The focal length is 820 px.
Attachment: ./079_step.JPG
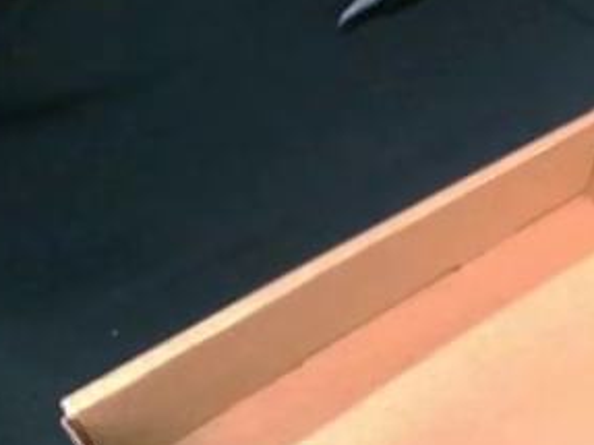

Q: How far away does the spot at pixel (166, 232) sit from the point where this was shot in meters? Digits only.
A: 0.301
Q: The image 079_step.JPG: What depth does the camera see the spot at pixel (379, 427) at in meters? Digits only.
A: 0.246
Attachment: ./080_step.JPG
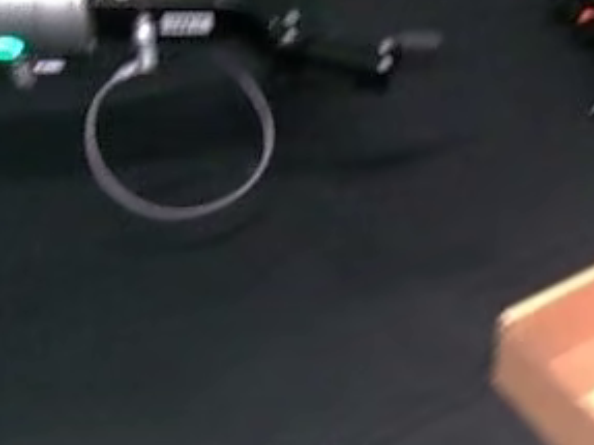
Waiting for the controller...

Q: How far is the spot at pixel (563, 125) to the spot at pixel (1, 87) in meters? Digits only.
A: 0.343
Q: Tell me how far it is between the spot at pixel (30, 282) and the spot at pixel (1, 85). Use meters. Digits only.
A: 0.183
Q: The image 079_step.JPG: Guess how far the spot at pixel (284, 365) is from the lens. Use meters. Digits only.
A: 0.256
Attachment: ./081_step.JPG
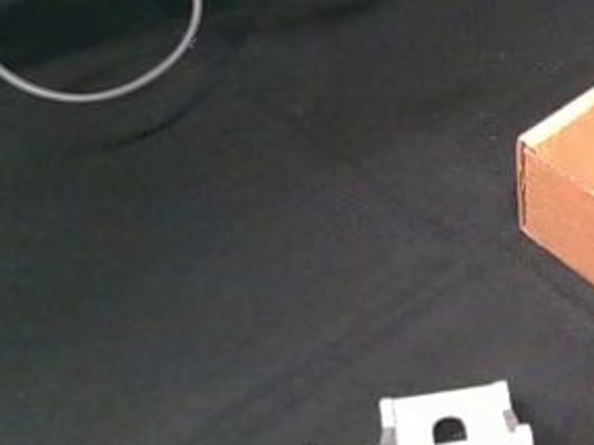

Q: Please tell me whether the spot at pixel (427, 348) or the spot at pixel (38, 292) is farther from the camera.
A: spot at pixel (38, 292)
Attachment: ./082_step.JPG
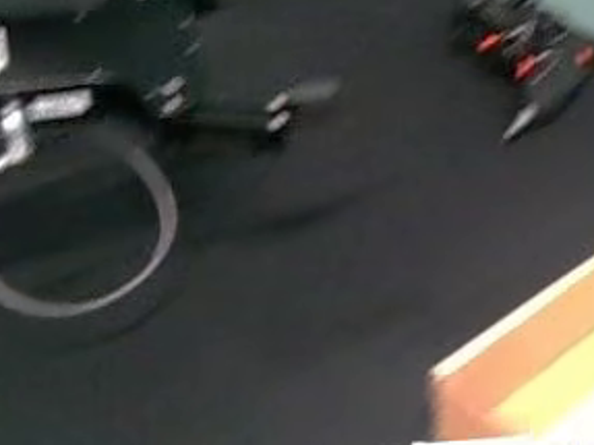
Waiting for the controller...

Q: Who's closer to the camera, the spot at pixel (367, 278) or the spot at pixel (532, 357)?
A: spot at pixel (532, 357)
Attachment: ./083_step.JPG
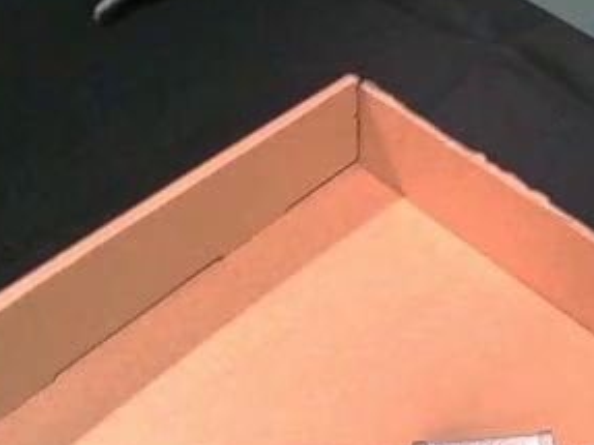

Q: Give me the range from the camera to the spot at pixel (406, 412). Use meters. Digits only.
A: 0.244
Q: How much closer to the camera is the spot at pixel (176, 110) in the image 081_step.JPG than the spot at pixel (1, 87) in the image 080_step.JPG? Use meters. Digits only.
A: 0.185
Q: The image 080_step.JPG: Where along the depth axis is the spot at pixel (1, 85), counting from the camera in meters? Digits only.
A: 0.531
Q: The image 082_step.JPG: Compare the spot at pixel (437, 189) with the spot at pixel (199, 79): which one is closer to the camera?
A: spot at pixel (199, 79)
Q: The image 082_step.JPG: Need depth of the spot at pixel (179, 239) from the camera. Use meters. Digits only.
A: 0.439
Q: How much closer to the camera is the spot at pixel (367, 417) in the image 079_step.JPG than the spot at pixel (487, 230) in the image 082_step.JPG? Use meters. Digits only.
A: 0.167
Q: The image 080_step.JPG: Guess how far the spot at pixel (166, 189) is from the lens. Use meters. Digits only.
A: 0.444
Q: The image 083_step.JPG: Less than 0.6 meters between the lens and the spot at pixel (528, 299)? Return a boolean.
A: True
